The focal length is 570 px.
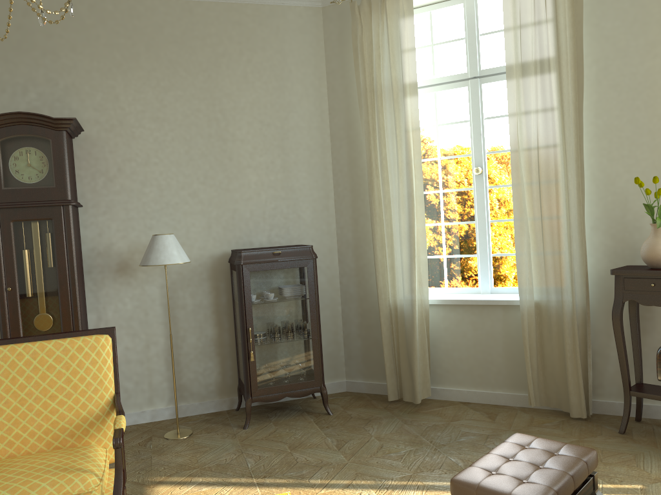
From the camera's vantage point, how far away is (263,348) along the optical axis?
4.48 meters

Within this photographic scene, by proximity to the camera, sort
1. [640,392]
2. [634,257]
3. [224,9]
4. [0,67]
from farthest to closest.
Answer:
[224,9]
[0,67]
[634,257]
[640,392]

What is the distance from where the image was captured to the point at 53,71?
4497mm

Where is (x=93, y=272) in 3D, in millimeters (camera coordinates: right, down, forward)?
(-1913, 200, 4615)

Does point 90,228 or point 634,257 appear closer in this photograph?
point 634,257

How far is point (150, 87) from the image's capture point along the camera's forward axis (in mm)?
4712

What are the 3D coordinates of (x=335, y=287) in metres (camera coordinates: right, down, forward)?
(0.04, 0.37, 5.22)

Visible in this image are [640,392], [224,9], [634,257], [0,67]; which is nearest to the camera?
[640,392]

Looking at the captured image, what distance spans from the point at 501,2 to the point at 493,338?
2755 mm

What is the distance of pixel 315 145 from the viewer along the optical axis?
5.14 meters

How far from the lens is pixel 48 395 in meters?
2.77

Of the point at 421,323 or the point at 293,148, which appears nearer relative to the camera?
the point at 421,323

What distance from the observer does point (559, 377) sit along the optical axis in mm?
4271

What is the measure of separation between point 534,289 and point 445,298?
73 centimetres

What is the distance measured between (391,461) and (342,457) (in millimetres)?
329

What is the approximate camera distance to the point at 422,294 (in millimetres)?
4694

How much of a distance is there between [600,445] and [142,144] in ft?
13.3

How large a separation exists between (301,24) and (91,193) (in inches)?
91.3

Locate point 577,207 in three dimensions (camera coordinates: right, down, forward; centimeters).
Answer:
(179, -29, 415)

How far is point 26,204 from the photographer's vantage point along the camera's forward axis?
399 cm

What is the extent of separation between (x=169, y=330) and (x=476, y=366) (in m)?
2.56

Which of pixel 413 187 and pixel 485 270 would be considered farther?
pixel 485 270

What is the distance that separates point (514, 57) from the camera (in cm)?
424
